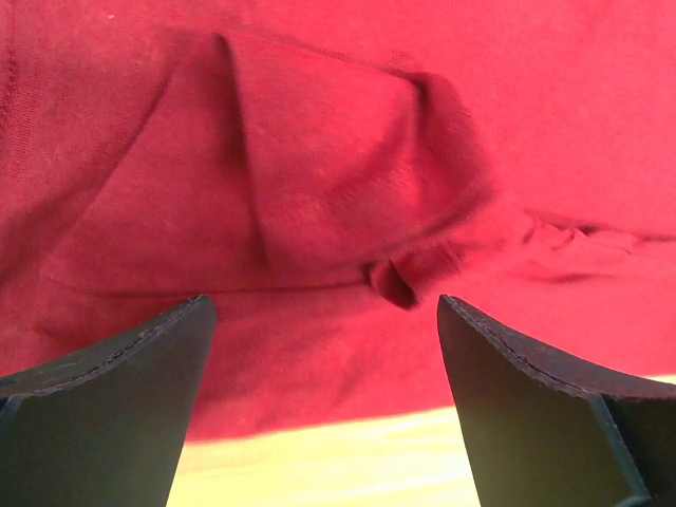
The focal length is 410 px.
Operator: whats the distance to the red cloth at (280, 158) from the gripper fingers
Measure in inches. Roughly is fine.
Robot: 2 in
